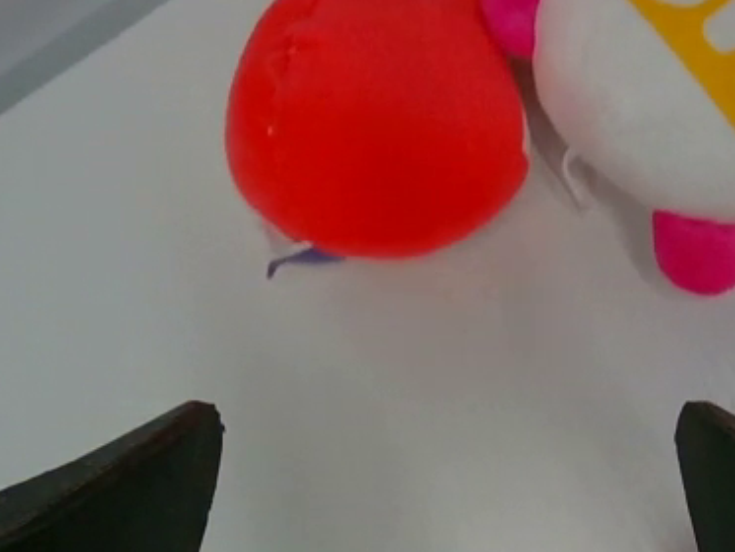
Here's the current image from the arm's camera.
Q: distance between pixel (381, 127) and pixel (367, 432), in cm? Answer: The distance is about 14.2 cm.
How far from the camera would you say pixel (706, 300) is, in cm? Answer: Estimated at 30.2 cm.
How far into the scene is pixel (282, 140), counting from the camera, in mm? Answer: 277 mm.
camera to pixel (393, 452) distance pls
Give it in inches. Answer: Estimated at 13.2 in.
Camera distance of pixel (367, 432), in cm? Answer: Maybe 34.1 cm.
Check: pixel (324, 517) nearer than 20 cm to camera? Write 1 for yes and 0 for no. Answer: 0
